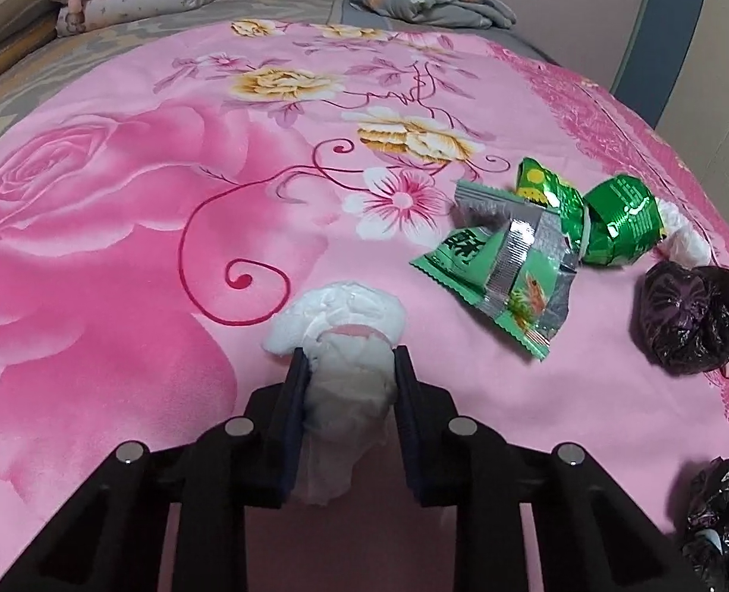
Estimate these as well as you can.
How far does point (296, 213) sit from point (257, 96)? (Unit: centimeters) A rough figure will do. About 15 centimeters
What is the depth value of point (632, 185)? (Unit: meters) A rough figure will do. About 0.16 meters
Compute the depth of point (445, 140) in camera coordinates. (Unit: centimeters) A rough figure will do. About 25 centimeters
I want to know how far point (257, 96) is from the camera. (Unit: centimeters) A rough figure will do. About 26 centimeters
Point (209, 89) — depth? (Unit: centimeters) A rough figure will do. About 26 centimeters
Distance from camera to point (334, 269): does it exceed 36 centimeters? No
